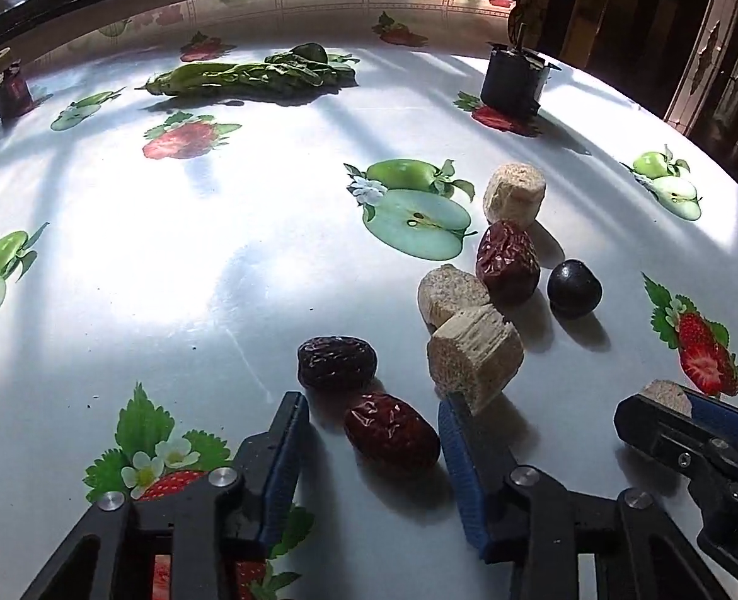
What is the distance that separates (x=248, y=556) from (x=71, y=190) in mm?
256

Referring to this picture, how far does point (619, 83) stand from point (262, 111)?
4.497 ft

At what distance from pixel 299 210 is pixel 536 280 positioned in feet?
0.400

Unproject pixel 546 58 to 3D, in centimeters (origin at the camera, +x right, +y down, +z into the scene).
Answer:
(25.3, -34.6, 43.3)

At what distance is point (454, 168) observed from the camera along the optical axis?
0.239 meters

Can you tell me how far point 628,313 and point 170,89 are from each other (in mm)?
387

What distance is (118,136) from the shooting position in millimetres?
244

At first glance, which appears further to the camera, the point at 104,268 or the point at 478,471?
the point at 104,268

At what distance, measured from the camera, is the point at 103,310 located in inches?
5.71

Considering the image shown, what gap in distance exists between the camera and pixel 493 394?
12.1 centimetres

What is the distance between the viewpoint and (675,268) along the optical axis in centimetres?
20.4

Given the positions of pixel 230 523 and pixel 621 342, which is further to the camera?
pixel 621 342

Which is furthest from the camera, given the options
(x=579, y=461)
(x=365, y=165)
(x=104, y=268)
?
(x=365, y=165)

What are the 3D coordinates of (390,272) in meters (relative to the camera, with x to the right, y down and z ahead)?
(0.010, -0.012, 0.174)

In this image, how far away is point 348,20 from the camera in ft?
1.443

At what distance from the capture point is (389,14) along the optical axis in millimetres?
452

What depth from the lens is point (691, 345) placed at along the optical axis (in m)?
0.163

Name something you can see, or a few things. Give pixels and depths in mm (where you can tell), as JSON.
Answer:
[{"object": "beige block", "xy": [474, 358], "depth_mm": 115}, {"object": "dark plum", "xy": [574, 289], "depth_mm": 157}, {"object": "big red date", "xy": [507, 261], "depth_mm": 155}, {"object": "fruit-print tablecloth", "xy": [187, 253], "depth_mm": 170}, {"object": "small jar", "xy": [11, 90]}, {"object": "darker date", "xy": [336, 361], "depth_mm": 126}]
